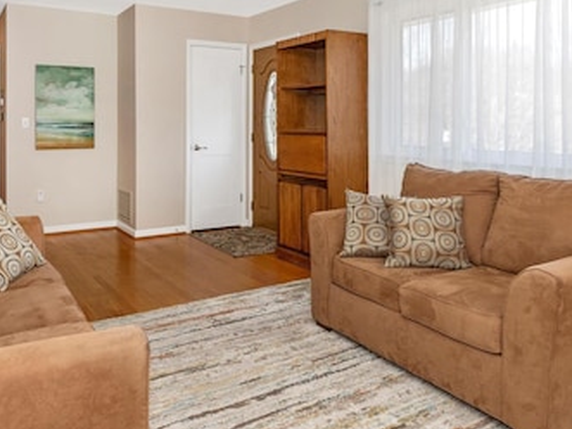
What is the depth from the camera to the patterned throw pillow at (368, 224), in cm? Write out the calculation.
Opposite edges: (365, 193), (365, 258)
True size across the line of sight ≈ 35.4 cm
Apparent size = 258 - 193 = 65 px
Focal length ≈ 540 px
Depth = focal length · true size / apparent size = 540 · 35.4 / 65 = 294.1 cm
